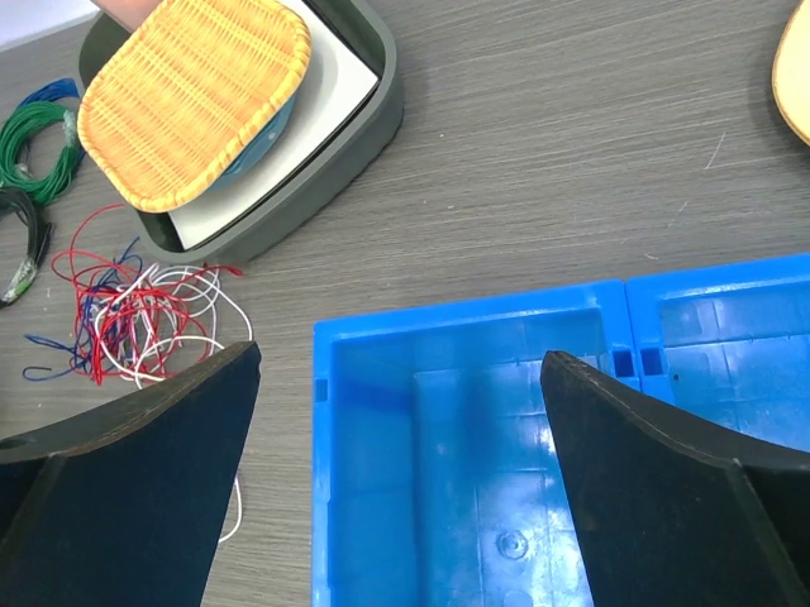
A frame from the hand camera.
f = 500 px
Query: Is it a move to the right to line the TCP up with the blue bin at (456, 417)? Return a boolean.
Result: true
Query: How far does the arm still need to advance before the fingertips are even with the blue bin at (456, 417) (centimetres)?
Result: 7.0cm
